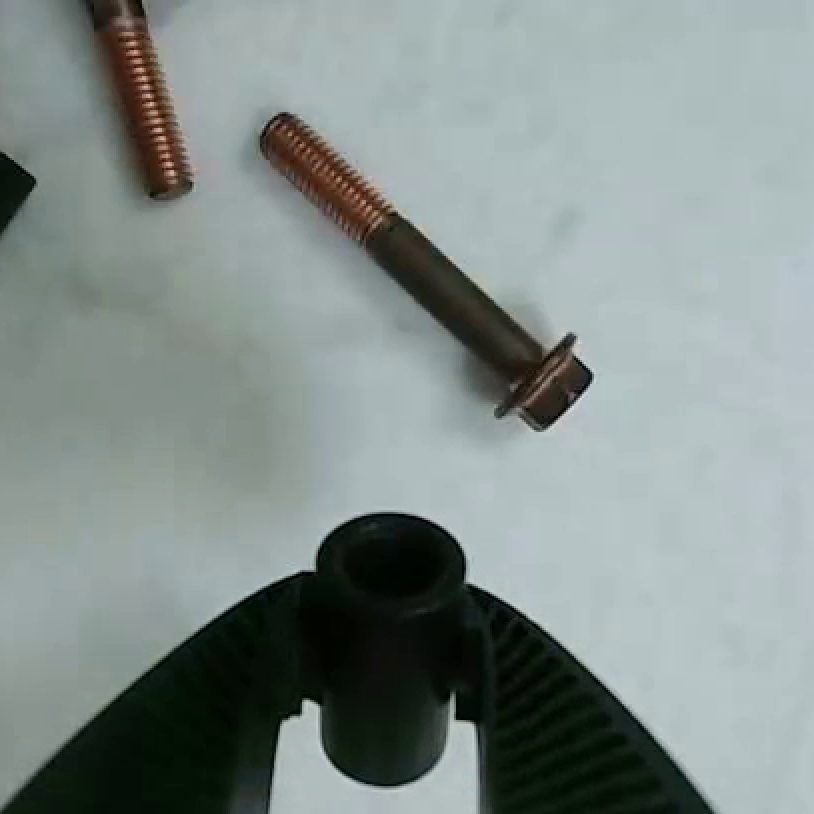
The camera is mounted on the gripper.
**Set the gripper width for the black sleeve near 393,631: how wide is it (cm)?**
2.1 centimeters

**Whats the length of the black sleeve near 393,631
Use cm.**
4.1 centimeters

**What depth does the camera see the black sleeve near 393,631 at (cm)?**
11.8 centimeters

